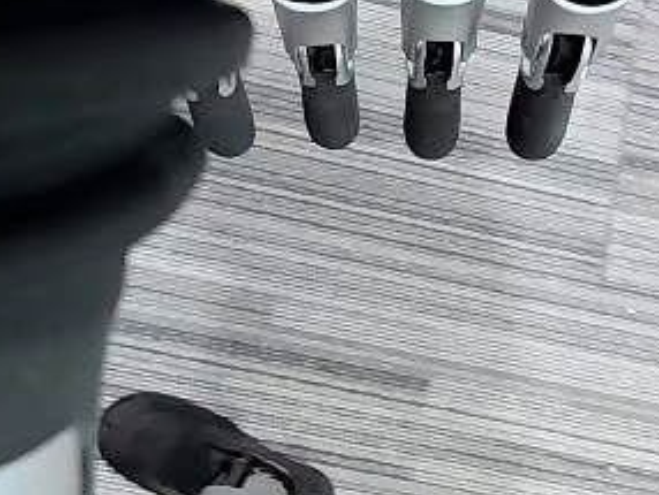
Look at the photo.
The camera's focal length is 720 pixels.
Tell me how far into the scene the surface at (475, 134) sits, measured from the camera. Give it in cm.
60.4 centimetres
Depth reading at the surface at (199, 72)? Give it in cm.
6.9 centimetres
Which is farther away in this picture, the surface at (319, 12) or the surface at (176, 337)?
The surface at (176, 337)
Taking 90 centimetres as the threshold, is the surface at (491, 360) beyond it from the camera? Answer yes or no.
No
What's the z-distance of the surface at (220, 247) from the camera? Give it in cm.
58.9 centimetres
Compute the norm of the vector from the surface at (475, 134) to the surface at (256, 415). Give it in cm.
28.9 centimetres
The surface at (176, 337) is how far from the surface at (319, 12)? Give it in cm.
46.3 centimetres
Quick one: depth of the surface at (256, 415)? Give it in cm.
56.1 centimetres
